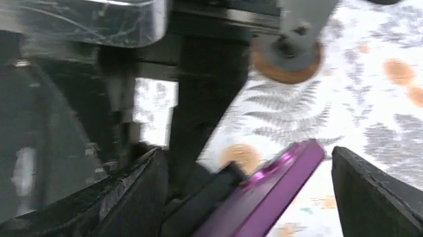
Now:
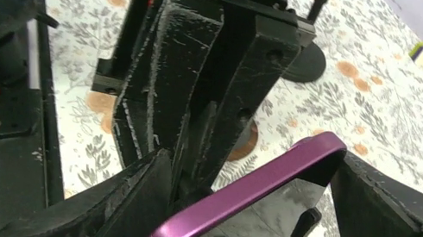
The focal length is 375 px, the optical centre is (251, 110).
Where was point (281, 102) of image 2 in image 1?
[354, 24]
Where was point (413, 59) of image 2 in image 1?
out of view
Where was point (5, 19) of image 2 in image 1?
moved
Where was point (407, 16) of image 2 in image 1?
out of view
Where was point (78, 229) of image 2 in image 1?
on the gripper
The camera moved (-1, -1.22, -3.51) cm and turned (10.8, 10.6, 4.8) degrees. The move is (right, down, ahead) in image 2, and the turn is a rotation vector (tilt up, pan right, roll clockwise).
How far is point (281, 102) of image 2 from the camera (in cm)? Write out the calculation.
In image 1: (354, 24)
Lens distortion: small
With the camera's turn undone = (354, 24) rotated by (-10.8, -10.6, -4.8) degrees = (276, 93)
Shift in y = 93 − 102 = -9 px, too small to triangulate
Depth by eye ≈ 55.9 cm
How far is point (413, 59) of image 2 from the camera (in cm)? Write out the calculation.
In image 1: out of view, so can't triangulate
Depth by eye ≈ 73.4 cm
